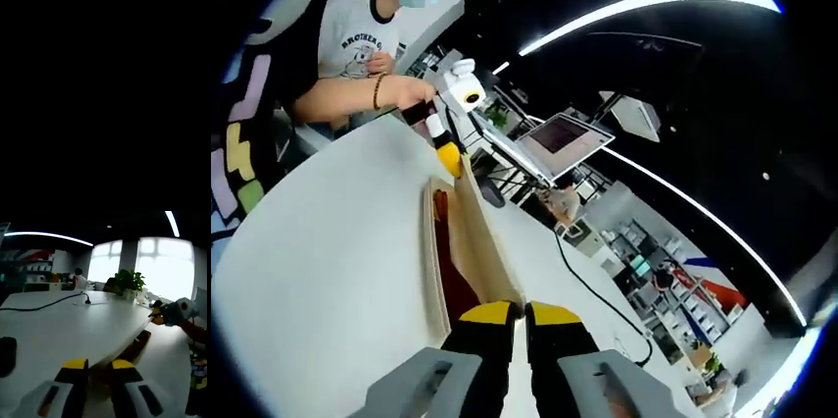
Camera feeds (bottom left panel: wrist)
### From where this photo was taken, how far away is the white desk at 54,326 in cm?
26.9 cm

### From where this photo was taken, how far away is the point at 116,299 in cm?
97.0 cm

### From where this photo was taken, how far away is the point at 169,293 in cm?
197.6 cm

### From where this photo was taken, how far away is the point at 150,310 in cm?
78.3 cm

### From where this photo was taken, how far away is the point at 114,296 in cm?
113.2 cm

